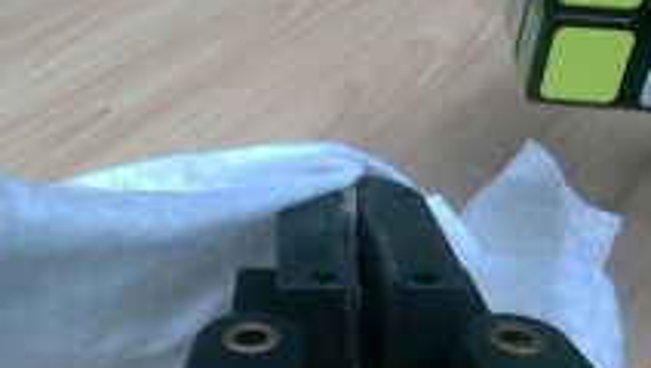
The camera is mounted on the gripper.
Prompt: Estimate, in the real 3D scene, the distance from point x=640, y=167 to point x=624, y=173.
Response: roughly 0.3 inches

Prompt: Between point x=640, y=167 and point x=201, y=35, which is further from where the shot was taken?
Response: point x=201, y=35

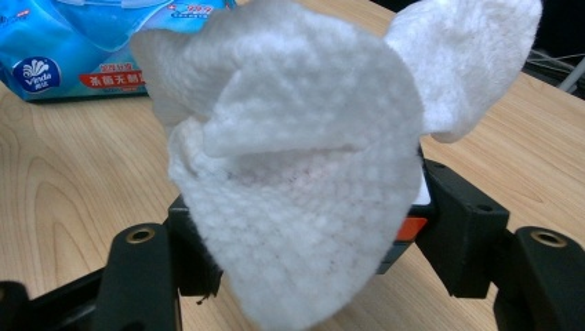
Prompt: Estimate, in the real 3D scene, the distance from point x=562, y=315 to point x=513, y=97.
Response: roughly 13.9 inches

Prompt: Between point x=562, y=315 and point x=512, y=192, which is further from where the shot was taken?
Response: point x=512, y=192

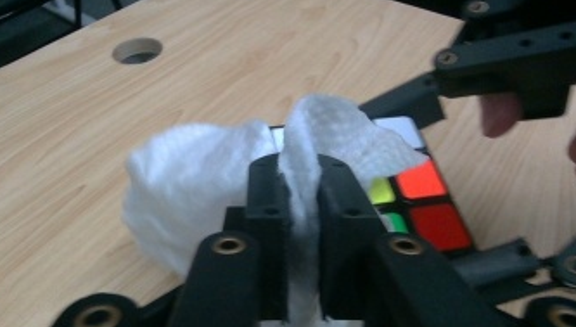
Prompt: Estimate, in the real 3D scene, the distance from point x=524, y=172 to the crumpled white wipe at pixel x=189, y=182.
Response: roughly 10.0 inches

Prompt: Between the crumpled white wipe at pixel x=189, y=182 and point x=388, y=47, which is further from where the shot was taken?
Response: point x=388, y=47

